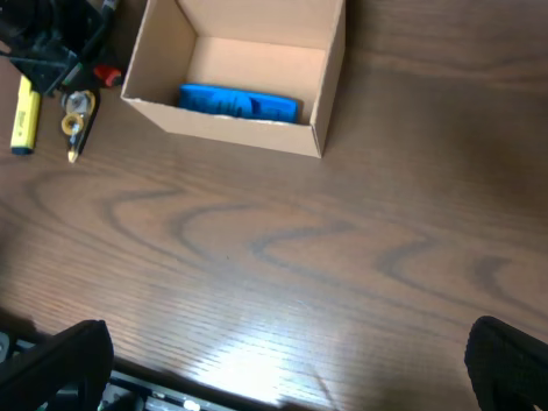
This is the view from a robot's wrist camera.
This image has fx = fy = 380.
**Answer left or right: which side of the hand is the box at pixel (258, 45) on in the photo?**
left

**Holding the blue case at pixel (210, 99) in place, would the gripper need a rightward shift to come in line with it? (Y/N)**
N

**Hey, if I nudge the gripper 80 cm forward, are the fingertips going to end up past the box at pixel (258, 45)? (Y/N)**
Y

